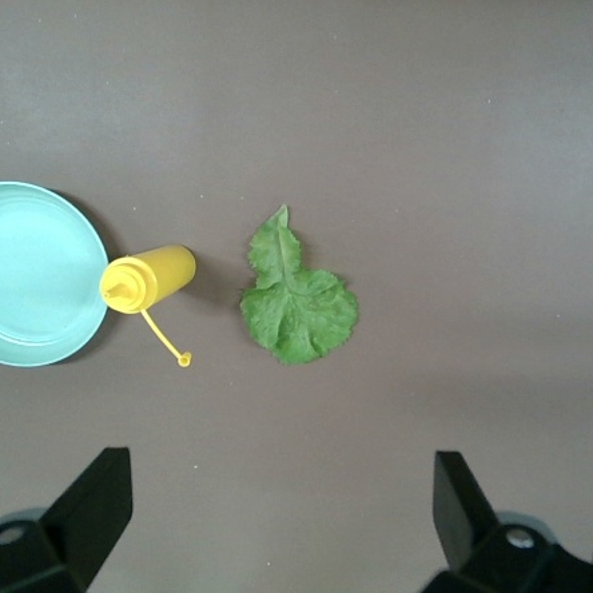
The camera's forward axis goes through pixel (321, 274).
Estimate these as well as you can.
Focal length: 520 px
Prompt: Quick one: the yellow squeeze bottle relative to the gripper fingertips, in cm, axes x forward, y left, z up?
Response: (25.1, 13.6, 5.6)

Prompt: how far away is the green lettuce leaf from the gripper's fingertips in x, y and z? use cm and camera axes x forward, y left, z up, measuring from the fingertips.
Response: (39.8, 1.1, 1.8)

